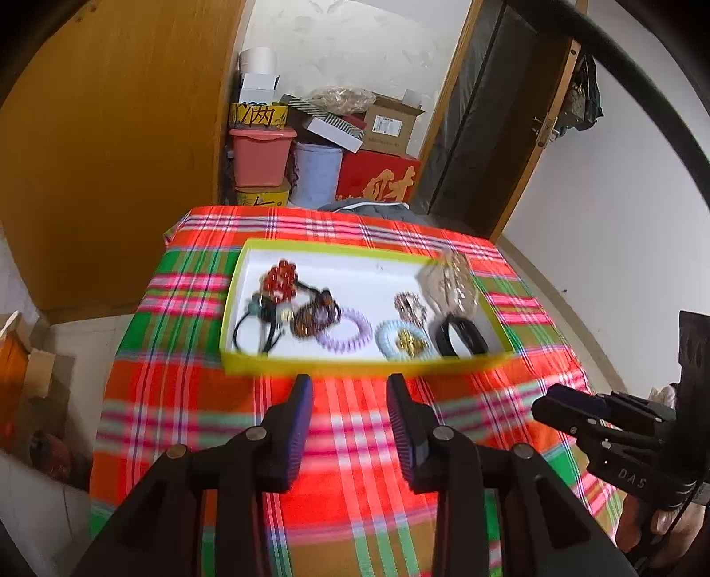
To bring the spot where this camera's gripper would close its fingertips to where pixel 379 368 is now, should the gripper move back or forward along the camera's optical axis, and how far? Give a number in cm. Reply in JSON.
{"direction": "forward", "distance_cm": 8.6}

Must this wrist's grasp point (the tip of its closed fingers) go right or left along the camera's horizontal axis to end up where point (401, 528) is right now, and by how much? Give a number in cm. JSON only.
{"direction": "right", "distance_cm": 3.5}

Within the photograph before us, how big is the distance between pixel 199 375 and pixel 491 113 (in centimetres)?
223.8

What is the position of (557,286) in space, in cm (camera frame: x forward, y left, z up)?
(154.0, -147.2, 16.0)

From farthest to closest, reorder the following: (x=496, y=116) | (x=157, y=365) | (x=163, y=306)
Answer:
(x=496, y=116) > (x=163, y=306) > (x=157, y=365)

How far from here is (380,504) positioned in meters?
0.155

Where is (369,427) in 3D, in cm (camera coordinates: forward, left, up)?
(19.9, -1.4, -9.3)

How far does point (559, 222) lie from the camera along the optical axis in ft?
4.808

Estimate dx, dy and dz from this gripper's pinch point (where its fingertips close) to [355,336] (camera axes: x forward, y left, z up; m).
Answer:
(0.128, -0.004, 0.008)

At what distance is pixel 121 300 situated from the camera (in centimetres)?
66.3

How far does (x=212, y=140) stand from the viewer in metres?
0.480

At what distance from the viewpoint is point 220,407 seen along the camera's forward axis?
0.178 m

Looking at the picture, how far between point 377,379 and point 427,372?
46 mm

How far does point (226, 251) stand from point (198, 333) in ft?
0.421

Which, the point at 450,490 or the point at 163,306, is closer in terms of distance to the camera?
the point at 450,490

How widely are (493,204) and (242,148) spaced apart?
1.823m

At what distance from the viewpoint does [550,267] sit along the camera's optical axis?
159.3 cm

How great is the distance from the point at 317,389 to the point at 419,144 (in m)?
1.343

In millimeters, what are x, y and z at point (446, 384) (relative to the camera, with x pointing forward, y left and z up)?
(245, -91, -73)

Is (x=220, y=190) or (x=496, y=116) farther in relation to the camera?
(x=496, y=116)

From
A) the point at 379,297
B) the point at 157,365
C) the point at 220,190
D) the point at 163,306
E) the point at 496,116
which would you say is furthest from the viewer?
the point at 496,116

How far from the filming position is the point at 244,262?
10.71 inches

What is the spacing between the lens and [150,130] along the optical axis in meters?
0.392

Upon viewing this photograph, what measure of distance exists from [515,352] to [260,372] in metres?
0.299

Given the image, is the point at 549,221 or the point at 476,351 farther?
the point at 549,221

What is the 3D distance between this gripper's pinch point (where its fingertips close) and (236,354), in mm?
96

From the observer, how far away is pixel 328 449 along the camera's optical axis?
0.586ft
